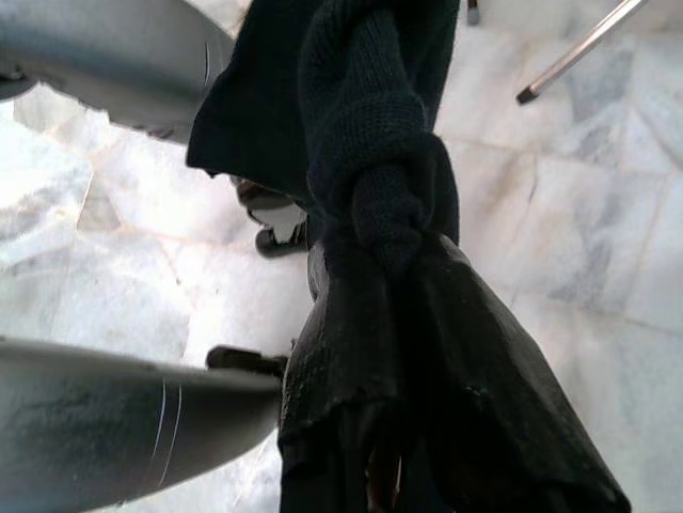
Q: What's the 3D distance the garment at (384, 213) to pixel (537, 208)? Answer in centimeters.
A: 81.8 cm
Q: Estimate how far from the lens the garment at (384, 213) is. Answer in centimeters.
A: 7.6 cm
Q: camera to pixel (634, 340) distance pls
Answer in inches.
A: 29.1 in
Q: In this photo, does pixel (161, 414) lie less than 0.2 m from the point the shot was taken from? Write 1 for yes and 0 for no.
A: 0
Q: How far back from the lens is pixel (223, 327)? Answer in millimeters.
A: 799 mm
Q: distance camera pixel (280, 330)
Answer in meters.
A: 0.780 m
